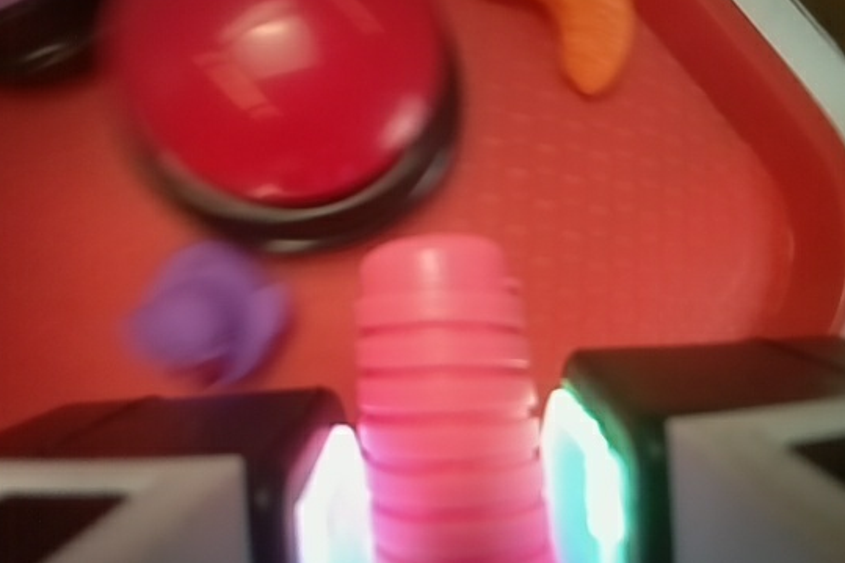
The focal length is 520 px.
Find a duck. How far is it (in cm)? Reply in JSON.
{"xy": [210, 312], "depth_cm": 11.2}
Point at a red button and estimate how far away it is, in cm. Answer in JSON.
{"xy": [278, 52], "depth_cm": 11.2}
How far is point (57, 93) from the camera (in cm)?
13.5
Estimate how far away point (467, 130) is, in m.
0.15
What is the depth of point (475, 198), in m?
0.15
